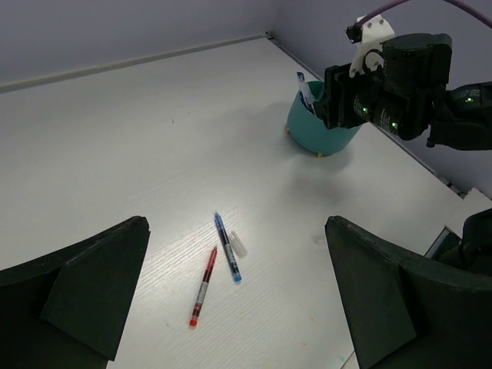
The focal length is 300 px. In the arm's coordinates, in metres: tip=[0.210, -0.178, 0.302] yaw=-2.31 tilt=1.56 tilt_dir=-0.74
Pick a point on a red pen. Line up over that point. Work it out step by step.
Red pen: at (202, 292)
Where the gripper would land: (186, 344)
Error right in the image ~ 0.012 m
Error up in the image ~ 0.065 m
Image right, in the arm's axes = (cos(yaw), sin(yaw)) = (cos(-2.31), sin(-2.31)) = (-0.674, -0.739)
Image up, in the arm's axes = (-sin(yaw), cos(yaw)) = (0.739, -0.674)
Move = error right * image right + error up * image up = 0.012 * (-0.674, -0.739) + 0.065 * (0.739, -0.674) = (0.040, -0.053) m
Target = tip + move = (0.210, -0.178) + (0.040, -0.053) = (0.250, -0.231) m
Distance to move = sqrt(0.040**2 + (-0.053)**2) = 0.066 m
Lined up before the move (within 0.02 m)? 0.066 >= 0.02, so no
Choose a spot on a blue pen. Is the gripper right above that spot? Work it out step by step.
Blue pen: at (219, 223)
Where the gripper would land: (186, 344)
Error right in the image ~ 0.029 m
Error up in the image ~ 0.178 m
Image right, in the arm's axes = (cos(yaw), sin(yaw)) = (cos(-2.31), sin(-2.31)) = (-0.674, -0.739)
Image up, in the arm's axes = (-sin(yaw), cos(yaw)) = (0.739, -0.674)
Move = error right * image right + error up * image up = 0.029 * (-0.674, -0.739) + 0.178 * (0.739, -0.674) = (0.112, -0.141) m
Target = tip + move = (0.210, -0.178) + (0.112, -0.141) = (0.322, -0.319) m
Distance to move = sqrt(0.112**2 + (-0.141)**2) = 0.180 m
Lined up (within 0.02 m)? 0.180 >= 0.02, so no
